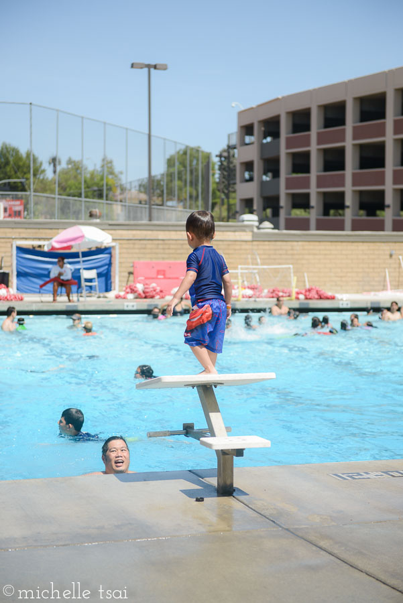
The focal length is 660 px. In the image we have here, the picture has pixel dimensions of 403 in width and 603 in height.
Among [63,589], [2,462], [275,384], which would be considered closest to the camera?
[63,589]

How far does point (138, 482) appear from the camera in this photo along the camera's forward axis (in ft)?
14.9

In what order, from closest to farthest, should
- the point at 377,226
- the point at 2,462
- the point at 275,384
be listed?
1. the point at 2,462
2. the point at 275,384
3. the point at 377,226

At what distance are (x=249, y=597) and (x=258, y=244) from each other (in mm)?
24289

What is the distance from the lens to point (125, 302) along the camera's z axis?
2158cm

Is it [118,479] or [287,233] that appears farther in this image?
[287,233]

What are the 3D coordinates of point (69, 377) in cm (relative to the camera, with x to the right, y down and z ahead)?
(-258, 149, 1284)

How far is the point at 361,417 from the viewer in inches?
400

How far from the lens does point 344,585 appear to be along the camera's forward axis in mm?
2973

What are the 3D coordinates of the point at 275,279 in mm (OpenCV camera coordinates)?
(3028, -886, 26750)

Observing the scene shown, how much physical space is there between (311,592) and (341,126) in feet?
154

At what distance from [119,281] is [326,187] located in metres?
26.5

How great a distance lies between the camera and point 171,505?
403 cm

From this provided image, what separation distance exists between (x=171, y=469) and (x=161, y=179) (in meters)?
25.5

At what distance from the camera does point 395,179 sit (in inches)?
1706

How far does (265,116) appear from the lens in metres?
52.3

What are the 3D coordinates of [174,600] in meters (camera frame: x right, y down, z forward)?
(-0.12, 1.27, 2.79)

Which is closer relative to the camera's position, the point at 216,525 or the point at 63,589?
the point at 63,589

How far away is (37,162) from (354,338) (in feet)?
51.6

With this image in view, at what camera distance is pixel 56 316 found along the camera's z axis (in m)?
20.2

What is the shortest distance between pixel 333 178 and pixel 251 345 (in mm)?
33027

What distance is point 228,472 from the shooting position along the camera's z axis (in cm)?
430

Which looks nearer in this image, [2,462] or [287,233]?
[2,462]
